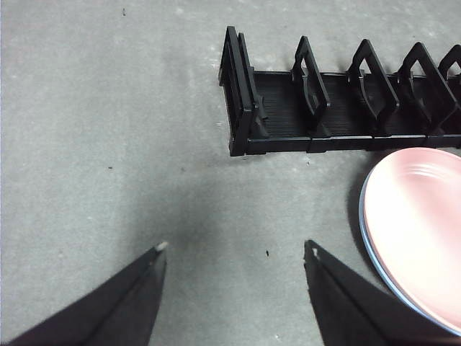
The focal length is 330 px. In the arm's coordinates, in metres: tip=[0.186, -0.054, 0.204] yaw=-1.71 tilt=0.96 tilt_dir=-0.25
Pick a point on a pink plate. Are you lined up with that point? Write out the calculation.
Pink plate: at (412, 200)
Going straight down, the gripper lands at: (203, 330)
Gap right in the picture ≈ 0.235 m
Gap up in the picture ≈ 0.142 m
Picture right, in the arm's axes = (cos(yaw), sin(yaw)) = (cos(-1.71), sin(-1.71)) = (-0.139, -0.990)
Picture up, in the arm's axes = (-sin(yaw), cos(yaw)) = (0.990, -0.139)
Move = gap right × picture right + gap up × picture up = 0.235 × (-0.139, -0.990) + 0.142 × (0.990, -0.139) = (0.108, -0.252) m
Goal = tip + move = (0.186, -0.054) + (0.108, -0.252) = (0.294, -0.306) m
Distance to move = √(0.108² + (-0.252)²) = 0.274 m
Lined up (within 0.02 m)? 0.274 ≥ 0.02, so no
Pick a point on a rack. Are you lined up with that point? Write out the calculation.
Rack: at (303, 108)
Going straight down, the gripper lands at: (203, 330)
Gap right in the picture ≈ 0.110 m
Gap up in the picture ≈ 0.251 m
Picture right, in the arm's axes = (cos(yaw), sin(yaw)) = (cos(-1.71), sin(-1.71)) = (-0.139, -0.990)
Picture up, in the arm's axes = (-sin(yaw), cos(yaw)) = (0.990, -0.139)
Move = gap right × picture right + gap up × picture up = 0.110 × (-0.139, -0.990) + 0.251 × (0.990, -0.139) = (0.233, -0.144) m
Goal = tip + move = (0.186, -0.054) + (0.233, -0.144) = (0.419, -0.198) m
Distance to move = √(0.233² + (-0.144)²) = 0.274 m
Lined up (within 0.02 m)? 0.274 ≥ 0.02, so no
